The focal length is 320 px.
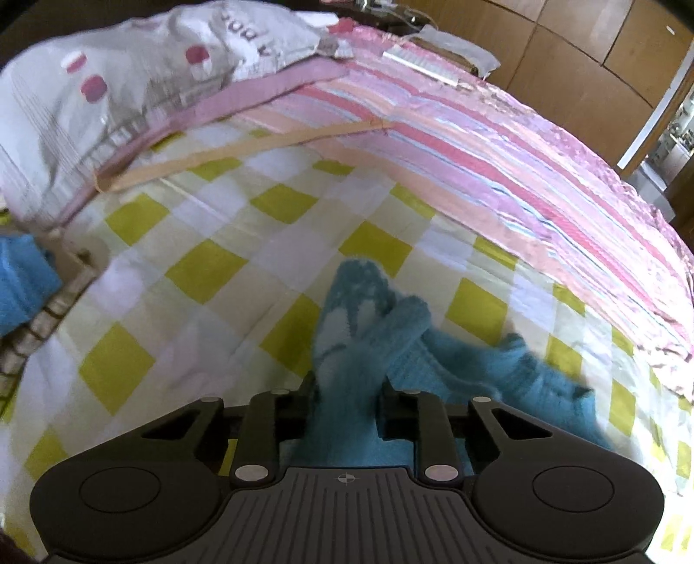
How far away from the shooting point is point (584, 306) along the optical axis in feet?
1.040

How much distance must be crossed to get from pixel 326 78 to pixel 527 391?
591 mm

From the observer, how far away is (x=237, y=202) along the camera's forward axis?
29.7cm

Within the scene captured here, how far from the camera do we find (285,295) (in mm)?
247

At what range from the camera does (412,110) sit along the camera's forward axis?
0.503 m

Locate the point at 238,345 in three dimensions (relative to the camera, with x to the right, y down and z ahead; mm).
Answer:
(-77, 32, 219)

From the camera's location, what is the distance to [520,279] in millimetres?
318

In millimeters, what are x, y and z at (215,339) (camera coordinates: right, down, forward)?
(-95, 28, 218)

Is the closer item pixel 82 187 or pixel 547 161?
pixel 82 187

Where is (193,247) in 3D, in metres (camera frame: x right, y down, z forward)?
(-0.135, -0.046, 0.258)

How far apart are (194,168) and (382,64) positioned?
21.86 inches

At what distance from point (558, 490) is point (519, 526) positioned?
1.3 cm

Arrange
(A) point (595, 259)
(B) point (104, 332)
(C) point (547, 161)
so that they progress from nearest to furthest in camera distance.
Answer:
(B) point (104, 332) → (A) point (595, 259) → (C) point (547, 161)

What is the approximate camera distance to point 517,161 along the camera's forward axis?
0.481m

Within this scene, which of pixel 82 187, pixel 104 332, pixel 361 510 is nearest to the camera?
pixel 361 510

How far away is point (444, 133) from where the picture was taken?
0.475 metres

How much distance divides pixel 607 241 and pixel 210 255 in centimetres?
59.6

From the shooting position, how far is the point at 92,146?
0.793ft

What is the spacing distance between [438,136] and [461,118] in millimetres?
120

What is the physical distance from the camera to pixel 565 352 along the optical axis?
273 millimetres

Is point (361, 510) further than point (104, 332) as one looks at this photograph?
No

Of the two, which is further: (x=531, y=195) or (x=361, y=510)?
(x=531, y=195)

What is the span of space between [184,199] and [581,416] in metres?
0.434
